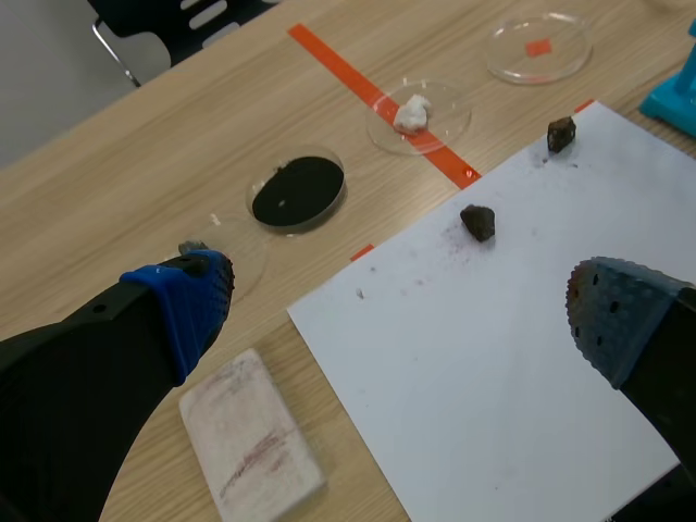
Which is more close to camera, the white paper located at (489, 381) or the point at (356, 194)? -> The white paper located at (489, 381) is nearer.
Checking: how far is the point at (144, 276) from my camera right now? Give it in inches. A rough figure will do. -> Maybe 4 in.
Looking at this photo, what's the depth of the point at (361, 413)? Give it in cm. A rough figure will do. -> Somewhere near 27 cm.
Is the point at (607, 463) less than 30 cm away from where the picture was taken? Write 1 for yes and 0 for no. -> 1
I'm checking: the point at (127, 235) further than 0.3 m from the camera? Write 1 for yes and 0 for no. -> 1
